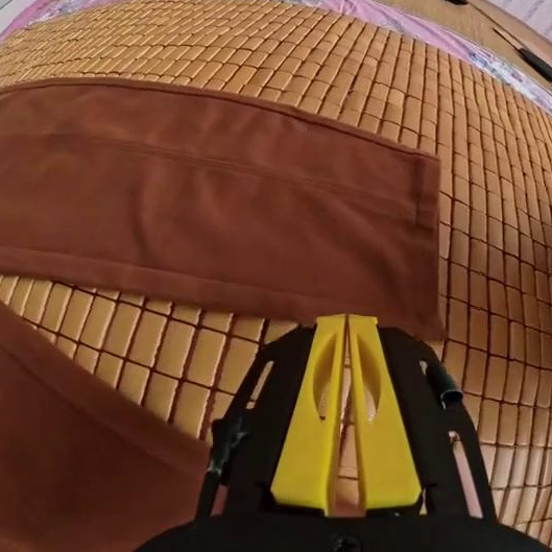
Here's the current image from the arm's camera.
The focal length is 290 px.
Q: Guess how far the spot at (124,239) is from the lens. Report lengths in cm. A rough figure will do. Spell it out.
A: twenty-four centimetres
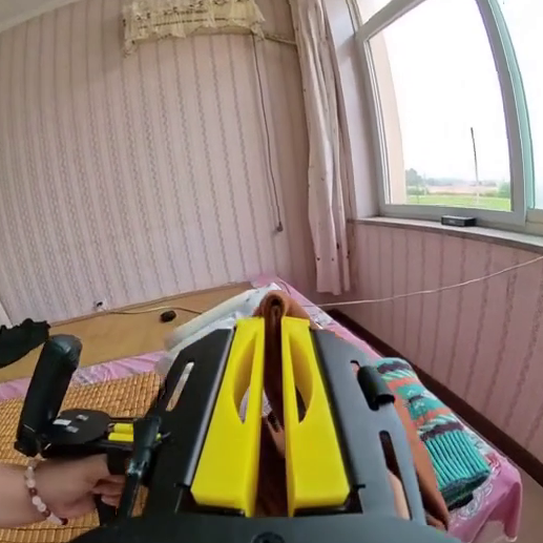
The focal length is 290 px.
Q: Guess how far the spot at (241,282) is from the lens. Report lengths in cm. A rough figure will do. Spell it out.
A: two hundred twenty-five centimetres
